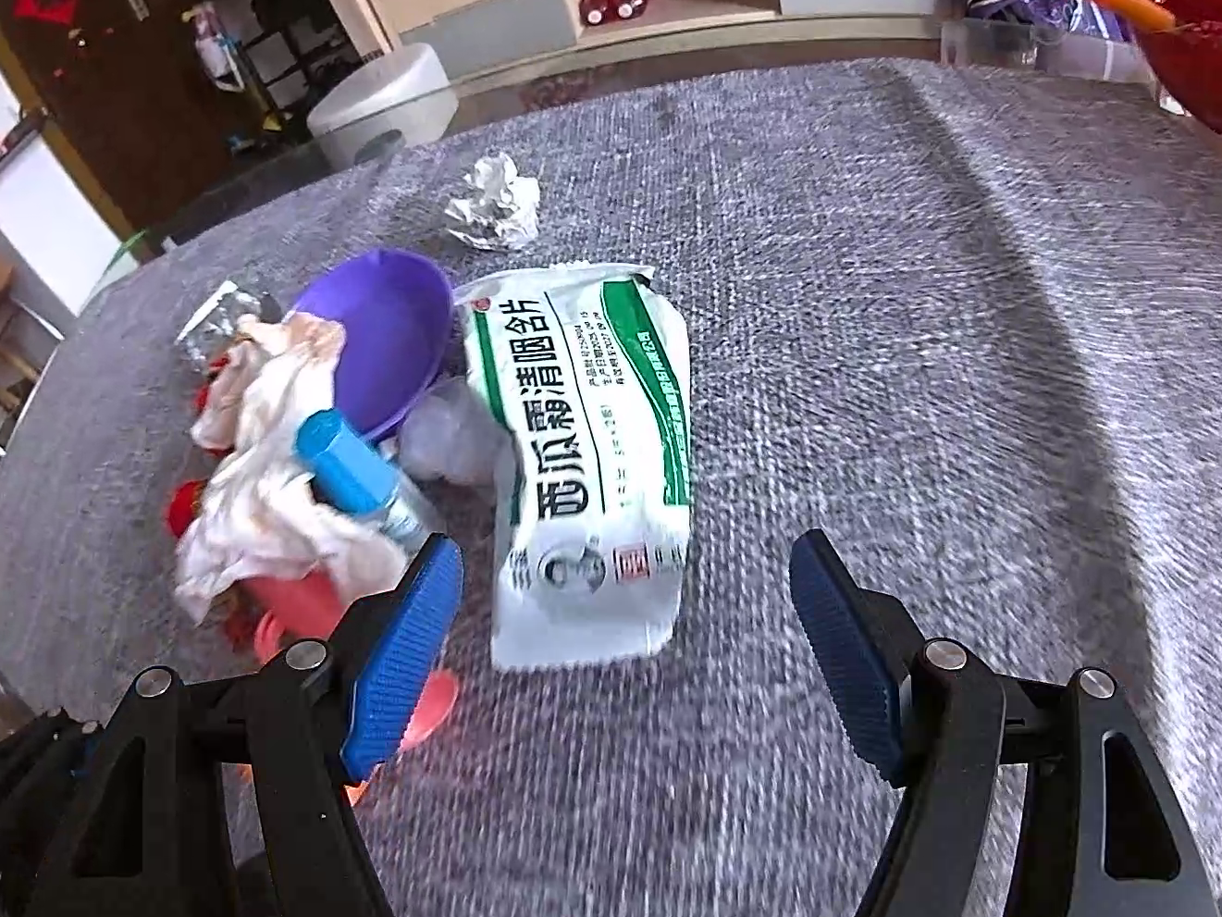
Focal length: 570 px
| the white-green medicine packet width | 5 cm |
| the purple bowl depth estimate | 19 cm |
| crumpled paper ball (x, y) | (496, 203) |
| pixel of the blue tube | (353, 471) |
